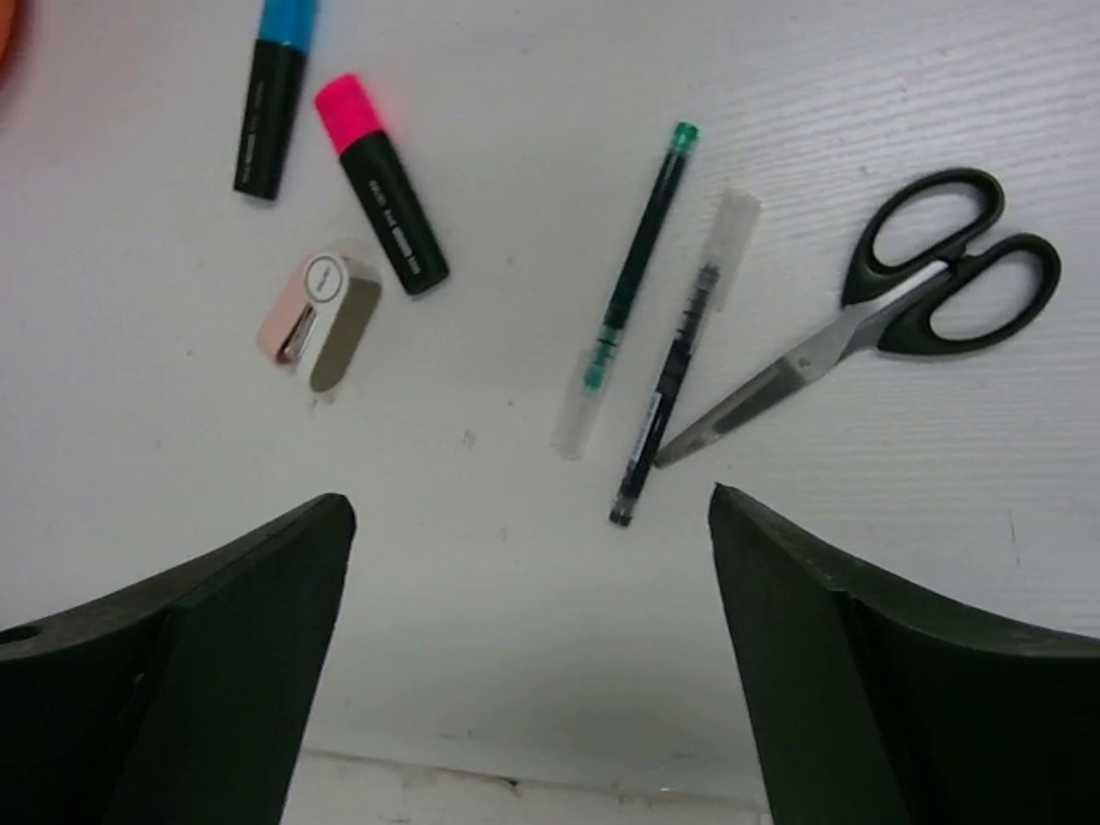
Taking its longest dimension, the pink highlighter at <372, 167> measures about 4.2 inches.
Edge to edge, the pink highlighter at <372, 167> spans 1.0 inches.
